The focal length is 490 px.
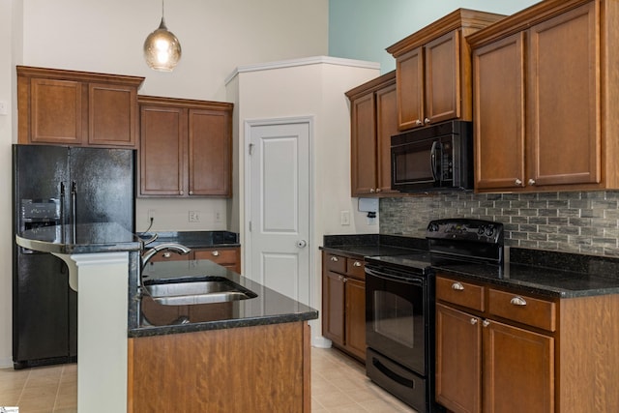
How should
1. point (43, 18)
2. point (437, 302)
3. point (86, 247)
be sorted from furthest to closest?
point (43, 18) → point (437, 302) → point (86, 247)

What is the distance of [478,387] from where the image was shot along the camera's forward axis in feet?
8.32

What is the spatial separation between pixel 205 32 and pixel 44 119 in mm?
1934

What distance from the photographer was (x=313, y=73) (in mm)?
4414

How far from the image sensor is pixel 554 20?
2396mm

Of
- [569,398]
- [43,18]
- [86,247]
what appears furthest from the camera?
[43,18]

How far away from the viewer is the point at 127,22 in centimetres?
489

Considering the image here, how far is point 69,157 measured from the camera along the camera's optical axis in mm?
3963

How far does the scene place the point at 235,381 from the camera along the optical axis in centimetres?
160

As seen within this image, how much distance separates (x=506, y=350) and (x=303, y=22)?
4.36 meters

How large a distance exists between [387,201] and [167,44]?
8.00 ft

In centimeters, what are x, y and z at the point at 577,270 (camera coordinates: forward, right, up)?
(258, 141, -34)

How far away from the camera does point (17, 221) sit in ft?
12.4

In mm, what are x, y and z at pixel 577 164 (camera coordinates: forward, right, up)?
(2291, 1255, 194)

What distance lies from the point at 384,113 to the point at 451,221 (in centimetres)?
108

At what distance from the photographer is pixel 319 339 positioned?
4.40 m

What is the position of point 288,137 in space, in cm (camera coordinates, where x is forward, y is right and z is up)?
(452, -19, 63)

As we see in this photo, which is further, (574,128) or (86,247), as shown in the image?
(574,128)

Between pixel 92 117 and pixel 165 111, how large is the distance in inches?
30.3

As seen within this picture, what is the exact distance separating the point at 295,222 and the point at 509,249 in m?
1.99

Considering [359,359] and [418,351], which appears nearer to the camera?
[418,351]

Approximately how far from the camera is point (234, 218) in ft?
16.1

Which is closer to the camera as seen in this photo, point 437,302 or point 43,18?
point 437,302
